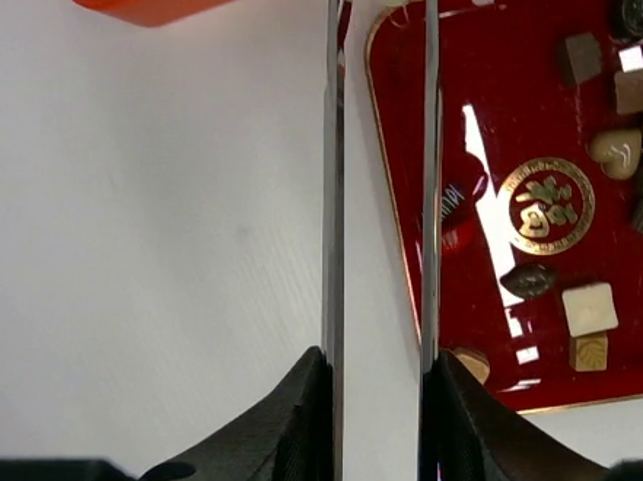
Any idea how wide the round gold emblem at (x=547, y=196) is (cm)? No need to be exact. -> 5
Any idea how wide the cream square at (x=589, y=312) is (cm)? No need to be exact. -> 3
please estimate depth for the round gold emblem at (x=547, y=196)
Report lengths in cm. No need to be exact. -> 32
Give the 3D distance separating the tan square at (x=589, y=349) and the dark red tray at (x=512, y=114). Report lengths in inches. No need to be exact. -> 6
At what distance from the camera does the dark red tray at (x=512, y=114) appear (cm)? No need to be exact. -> 31
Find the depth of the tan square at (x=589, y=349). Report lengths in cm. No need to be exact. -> 33
